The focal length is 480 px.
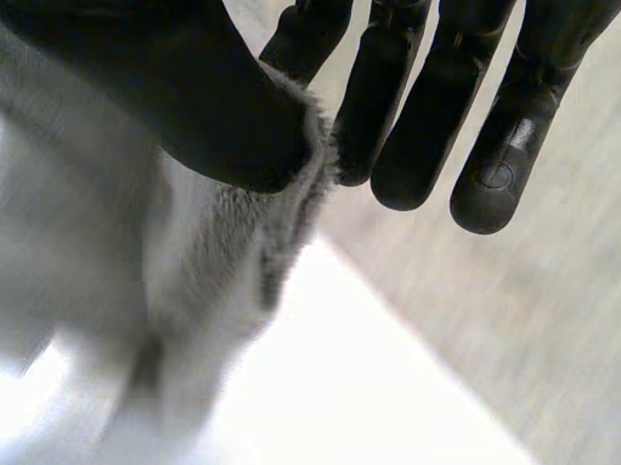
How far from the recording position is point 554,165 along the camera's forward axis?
21.47 inches

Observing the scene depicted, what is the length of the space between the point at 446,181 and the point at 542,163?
0.372 ft

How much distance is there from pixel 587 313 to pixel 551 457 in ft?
0.641

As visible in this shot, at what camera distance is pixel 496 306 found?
0.594 meters

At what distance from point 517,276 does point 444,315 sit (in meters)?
0.105

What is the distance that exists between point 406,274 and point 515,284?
0.136 metres

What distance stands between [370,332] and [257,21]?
443 mm

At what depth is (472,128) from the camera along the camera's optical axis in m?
0.572

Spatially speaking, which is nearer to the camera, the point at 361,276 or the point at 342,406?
the point at 342,406

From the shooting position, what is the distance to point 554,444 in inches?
23.42

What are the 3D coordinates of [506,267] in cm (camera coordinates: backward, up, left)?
(-58.3, -4.4, -24.2)

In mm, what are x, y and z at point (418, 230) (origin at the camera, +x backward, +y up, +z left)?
(-617, 3, -140)

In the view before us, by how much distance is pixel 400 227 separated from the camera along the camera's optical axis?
625mm

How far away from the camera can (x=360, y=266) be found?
65.4cm

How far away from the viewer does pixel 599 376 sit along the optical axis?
1.847 feet

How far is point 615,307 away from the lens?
21.44 inches

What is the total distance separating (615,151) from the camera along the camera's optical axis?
1.703ft

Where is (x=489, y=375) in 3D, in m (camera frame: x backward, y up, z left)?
(-0.612, -0.185, -0.231)

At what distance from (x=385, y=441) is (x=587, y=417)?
283 mm
